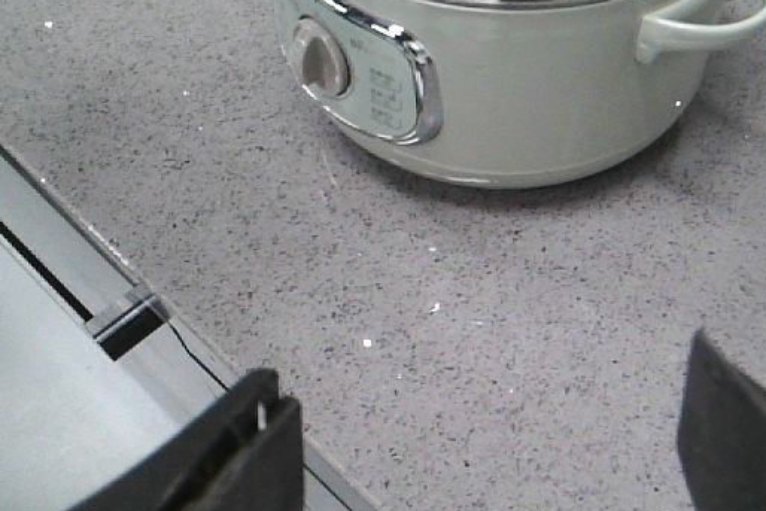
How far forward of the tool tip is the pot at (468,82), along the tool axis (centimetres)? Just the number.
23.3

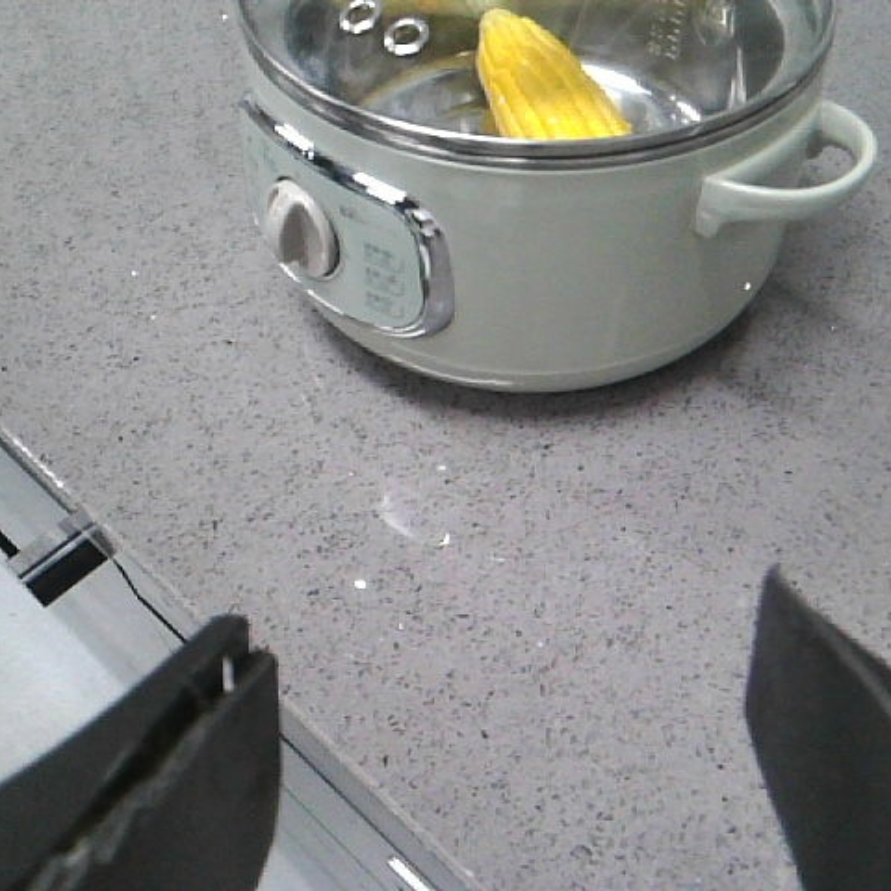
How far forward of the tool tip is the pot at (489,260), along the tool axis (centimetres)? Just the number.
23.3

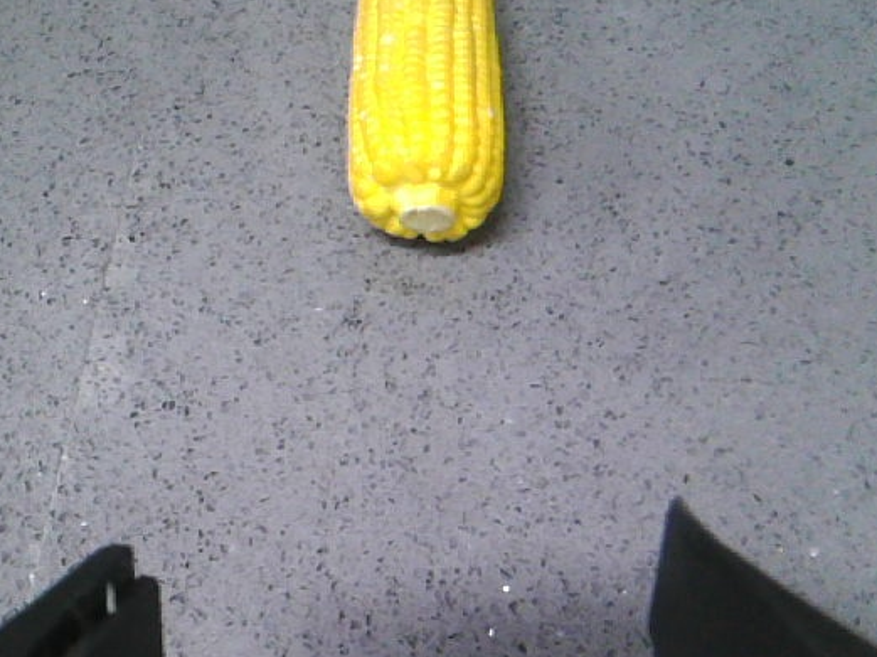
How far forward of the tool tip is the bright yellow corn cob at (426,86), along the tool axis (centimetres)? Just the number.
17.8

